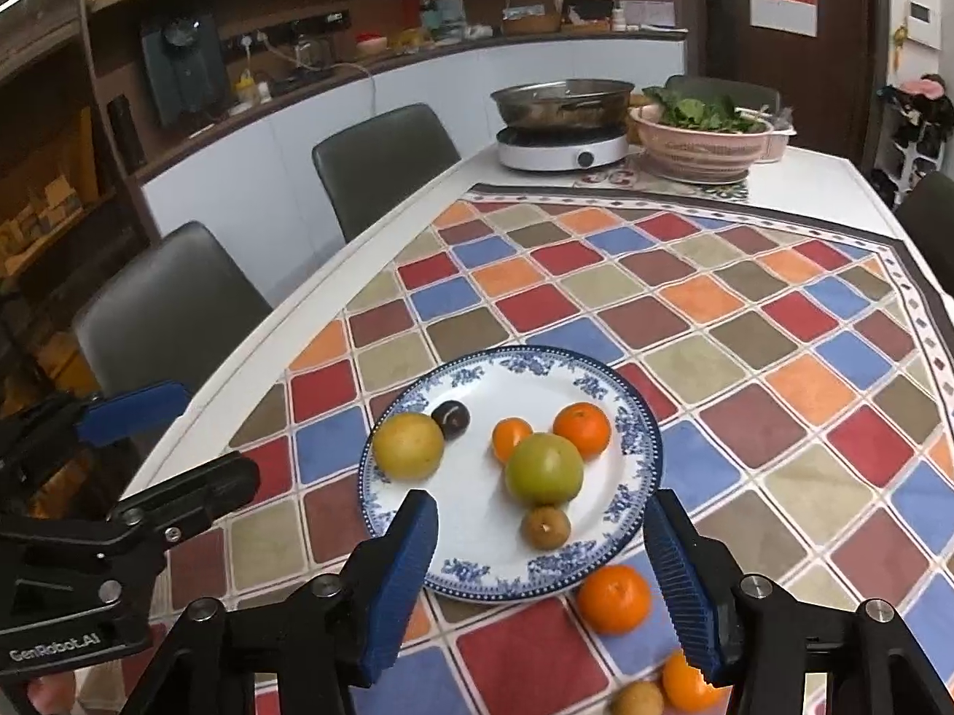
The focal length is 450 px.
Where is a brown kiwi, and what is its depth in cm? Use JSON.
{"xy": [546, 527], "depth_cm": 25.1}
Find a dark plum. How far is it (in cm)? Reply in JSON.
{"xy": [450, 418], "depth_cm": 32.4}
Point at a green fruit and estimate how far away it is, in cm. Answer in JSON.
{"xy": [543, 467], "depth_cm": 26.0}
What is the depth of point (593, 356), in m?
0.389
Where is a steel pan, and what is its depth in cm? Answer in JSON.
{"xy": [563, 124], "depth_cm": 66.5}
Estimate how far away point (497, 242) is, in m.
0.563
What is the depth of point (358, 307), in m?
0.489
